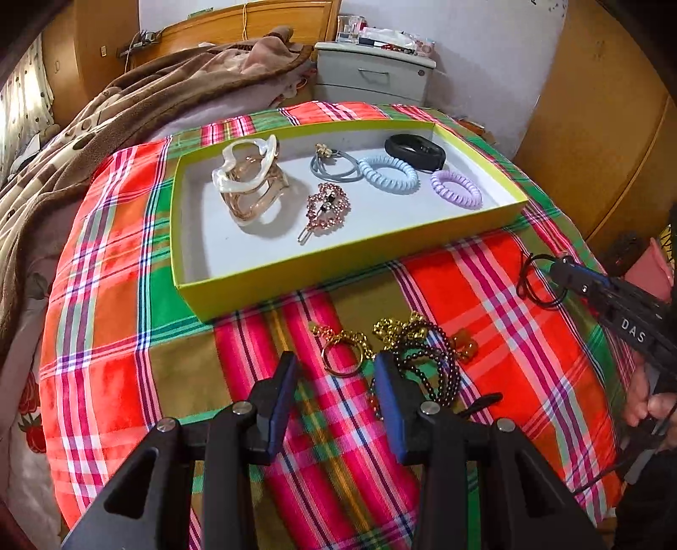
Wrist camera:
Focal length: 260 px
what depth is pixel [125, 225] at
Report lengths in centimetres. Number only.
16.8
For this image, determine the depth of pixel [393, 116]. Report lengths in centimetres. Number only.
30.8
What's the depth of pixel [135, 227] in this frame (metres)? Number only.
0.167
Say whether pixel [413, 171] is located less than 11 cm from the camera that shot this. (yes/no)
no
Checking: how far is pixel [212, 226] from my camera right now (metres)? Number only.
0.170
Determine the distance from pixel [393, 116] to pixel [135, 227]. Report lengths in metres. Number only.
0.351
